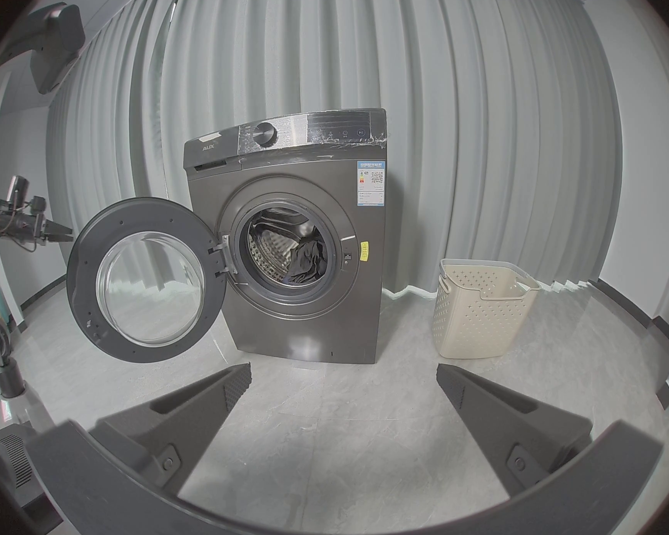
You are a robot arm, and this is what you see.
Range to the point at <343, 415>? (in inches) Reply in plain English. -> Measured from the camera, the point at <343, 415> is 21.8 in away.
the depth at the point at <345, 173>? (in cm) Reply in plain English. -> The camera sees the point at <345, 173> at a depth of 45.7 cm.
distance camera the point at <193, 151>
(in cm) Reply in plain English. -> The camera sees the point at <193, 151> at a depth of 46.7 cm.
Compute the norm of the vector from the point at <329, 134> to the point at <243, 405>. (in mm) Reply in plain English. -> distance from the point at <329, 134> to the point at <243, 405> is roughly 871 mm
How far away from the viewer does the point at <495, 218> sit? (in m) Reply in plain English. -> The camera is separated from the point at <495, 218> by 0.941 m.
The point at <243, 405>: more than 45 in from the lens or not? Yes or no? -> no
